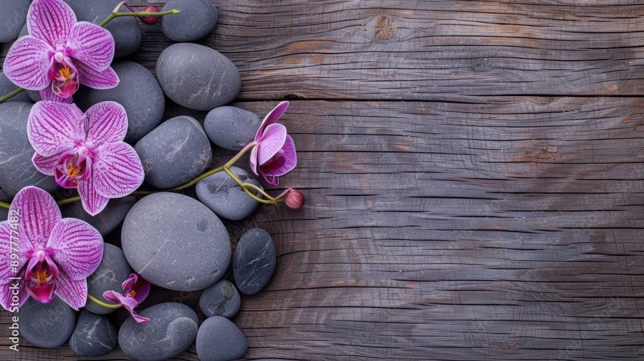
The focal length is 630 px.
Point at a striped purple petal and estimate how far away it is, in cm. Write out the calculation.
Location: (76, 247)
Opposite edges: (64, 218), (88, 275)
Apparent size = √((88 − 64)² + (275 − 218)²) = 62 px
Real size ≈ 3.9 cm
Distance = focal length × real size ÷ apparent size = 630 × 3.9 ÷ 62 = 39.6 cm
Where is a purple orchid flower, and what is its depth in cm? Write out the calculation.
Location: (85, 150)
Opposite edges: (32, 107), (135, 189)
Apparent size = √((135 − 32)² + (189 − 107)²) = 132 px
Real size ≈ 8.4 cm
Distance = focal length × real size ÷ apparent size = 630 × 8.4 ÷ 132 = 40.1 cm
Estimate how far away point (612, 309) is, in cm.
44.7
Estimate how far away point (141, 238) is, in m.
0.416
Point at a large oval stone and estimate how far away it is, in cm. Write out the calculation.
Location: (175, 242)
Opposite edges: (126, 217), (227, 267)
Apparent size = √((227 − 126)² + (267 − 217)²) = 113 px
Real size ≈ 7.5 cm
Distance = focal length × real size ÷ apparent size = 630 × 7.5 ÷ 113 = 41.8 cm
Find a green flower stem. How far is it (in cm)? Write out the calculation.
Location: (133, 14)
Opposite edges: (98, 24), (178, 10)
Apparent size = √((178 − 98)² + (24 − 10)²) = 81 px
Real size ≈ 5.2 cm
Distance = focal length × real size ÷ apparent size = 630 × 5.2 ÷ 81 = 40.4 cm
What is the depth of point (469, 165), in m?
0.450
